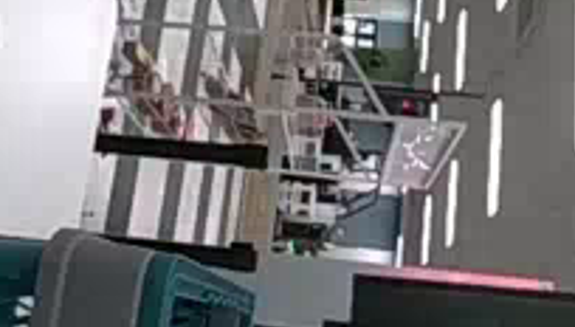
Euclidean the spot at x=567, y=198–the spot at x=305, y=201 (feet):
7.0
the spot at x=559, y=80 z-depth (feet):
15.7
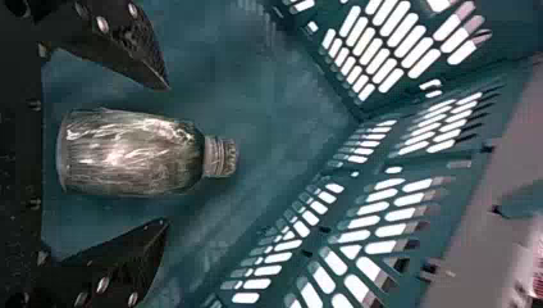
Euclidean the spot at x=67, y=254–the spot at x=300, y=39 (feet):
1.1
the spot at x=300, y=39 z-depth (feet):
1.2
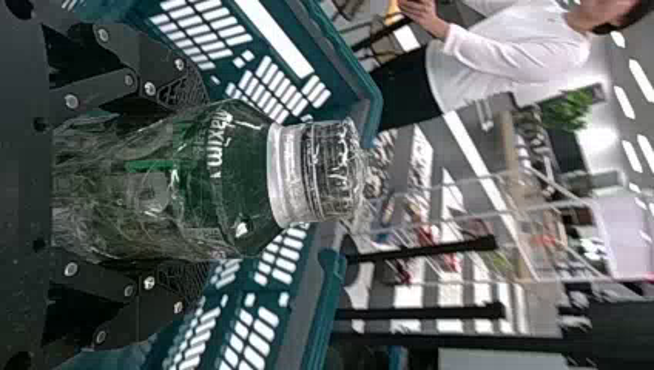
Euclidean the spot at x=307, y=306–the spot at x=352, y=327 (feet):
5.8
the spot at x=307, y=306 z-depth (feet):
1.0
